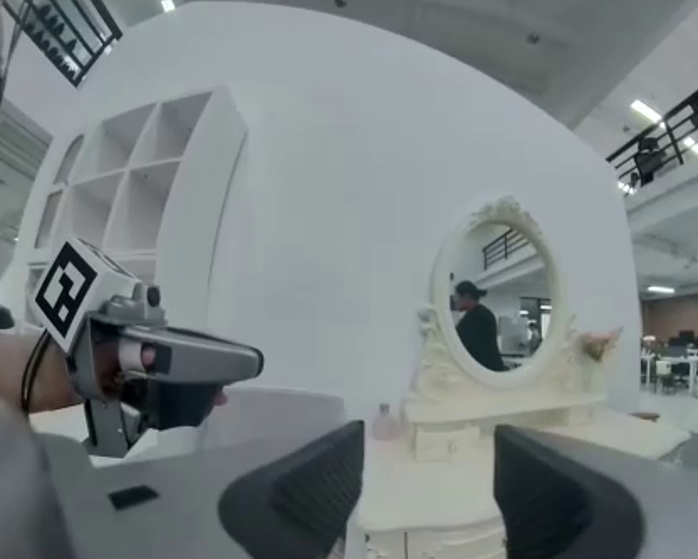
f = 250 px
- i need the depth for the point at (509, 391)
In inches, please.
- 27.8 inches
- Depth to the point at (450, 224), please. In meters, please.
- 0.885 meters
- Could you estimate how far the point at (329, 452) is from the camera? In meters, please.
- 0.085 meters
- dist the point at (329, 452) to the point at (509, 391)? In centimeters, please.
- 89.5 centimeters
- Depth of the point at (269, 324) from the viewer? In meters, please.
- 0.898 meters
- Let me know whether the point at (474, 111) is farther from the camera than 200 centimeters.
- nope
